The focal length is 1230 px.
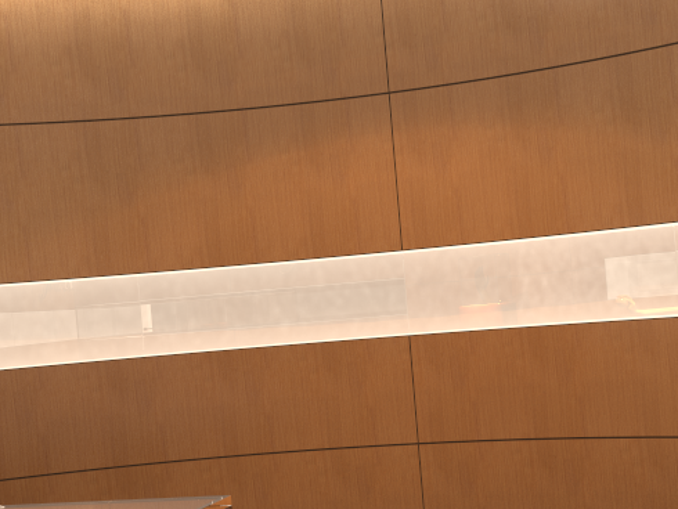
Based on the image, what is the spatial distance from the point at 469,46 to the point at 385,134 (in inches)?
22.3

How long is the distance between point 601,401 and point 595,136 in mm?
1175

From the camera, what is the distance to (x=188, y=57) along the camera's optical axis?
5.99m

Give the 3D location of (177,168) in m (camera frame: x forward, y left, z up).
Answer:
(5.97, 0.77, 0.41)

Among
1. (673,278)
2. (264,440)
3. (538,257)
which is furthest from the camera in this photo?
(264,440)

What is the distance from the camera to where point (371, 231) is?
5.85 m

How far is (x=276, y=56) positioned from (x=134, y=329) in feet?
4.86

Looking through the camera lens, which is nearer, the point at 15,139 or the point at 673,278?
the point at 673,278

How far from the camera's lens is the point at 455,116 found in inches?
225

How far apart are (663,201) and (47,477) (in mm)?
3109

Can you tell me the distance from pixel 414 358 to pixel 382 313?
0.27 metres

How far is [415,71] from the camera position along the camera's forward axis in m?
5.80

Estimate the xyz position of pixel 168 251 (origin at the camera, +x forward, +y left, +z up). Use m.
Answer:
(5.95, 0.82, 0.01)

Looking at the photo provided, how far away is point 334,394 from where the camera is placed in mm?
5871

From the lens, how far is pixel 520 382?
220 inches

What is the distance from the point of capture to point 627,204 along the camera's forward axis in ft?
17.4

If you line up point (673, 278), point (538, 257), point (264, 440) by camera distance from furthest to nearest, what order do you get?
point (264, 440)
point (538, 257)
point (673, 278)

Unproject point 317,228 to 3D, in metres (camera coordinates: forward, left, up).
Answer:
(5.91, 0.10, 0.12)

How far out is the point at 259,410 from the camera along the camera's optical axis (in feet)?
19.4

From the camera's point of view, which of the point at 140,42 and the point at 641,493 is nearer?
the point at 641,493

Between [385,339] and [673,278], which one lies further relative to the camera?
[385,339]

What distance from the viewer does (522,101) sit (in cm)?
558

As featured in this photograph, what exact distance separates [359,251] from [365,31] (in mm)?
1039
